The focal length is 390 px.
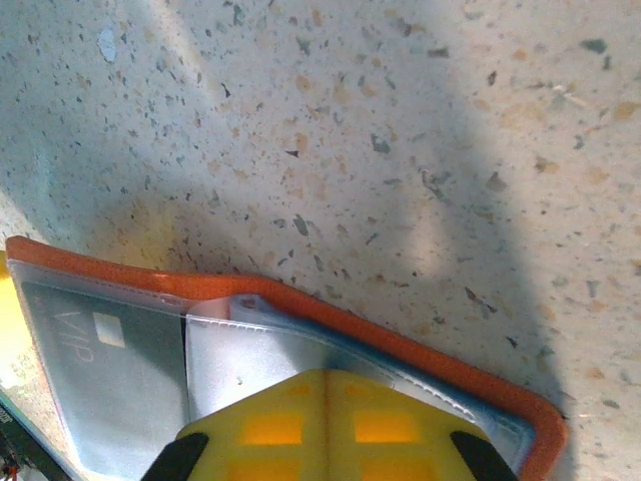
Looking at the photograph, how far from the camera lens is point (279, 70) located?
0.078 metres

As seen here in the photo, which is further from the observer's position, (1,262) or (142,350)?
(1,262)

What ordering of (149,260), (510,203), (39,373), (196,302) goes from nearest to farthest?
(510,203) → (196,302) → (149,260) → (39,373)

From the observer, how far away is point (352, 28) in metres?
0.067

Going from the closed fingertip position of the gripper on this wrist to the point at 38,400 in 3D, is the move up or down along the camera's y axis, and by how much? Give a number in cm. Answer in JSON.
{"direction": "down", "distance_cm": 7.2}

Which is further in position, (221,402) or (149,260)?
(149,260)

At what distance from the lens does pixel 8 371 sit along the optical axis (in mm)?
281

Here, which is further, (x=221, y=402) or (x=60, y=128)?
(x=60, y=128)

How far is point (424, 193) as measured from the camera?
0.071 metres

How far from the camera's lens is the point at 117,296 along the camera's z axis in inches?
3.99

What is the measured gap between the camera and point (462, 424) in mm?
65

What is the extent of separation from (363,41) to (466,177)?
0.029m

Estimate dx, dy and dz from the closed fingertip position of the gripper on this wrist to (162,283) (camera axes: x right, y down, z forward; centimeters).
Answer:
(-4.1, -2.5, 0.5)

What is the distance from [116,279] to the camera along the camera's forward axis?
0.327 feet

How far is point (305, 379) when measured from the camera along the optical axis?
84 mm

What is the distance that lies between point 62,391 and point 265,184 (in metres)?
0.101

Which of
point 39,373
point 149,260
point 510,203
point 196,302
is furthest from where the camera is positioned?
point 39,373

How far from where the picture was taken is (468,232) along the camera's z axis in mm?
69

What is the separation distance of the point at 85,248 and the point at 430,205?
13.7 centimetres

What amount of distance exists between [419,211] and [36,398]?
309 mm

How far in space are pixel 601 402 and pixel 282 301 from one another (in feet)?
0.217

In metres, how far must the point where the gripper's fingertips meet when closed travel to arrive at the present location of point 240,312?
0.028

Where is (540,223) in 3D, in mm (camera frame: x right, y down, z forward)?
(35, -3, 62)

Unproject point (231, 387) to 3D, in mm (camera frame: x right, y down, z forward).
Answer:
(-24, 38, 103)

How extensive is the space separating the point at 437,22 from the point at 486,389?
0.066 metres

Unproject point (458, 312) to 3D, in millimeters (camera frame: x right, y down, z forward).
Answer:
(26, 13, 75)

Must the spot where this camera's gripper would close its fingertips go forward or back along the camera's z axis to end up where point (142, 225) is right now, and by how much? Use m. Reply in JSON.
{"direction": "forward", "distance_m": 0.030}
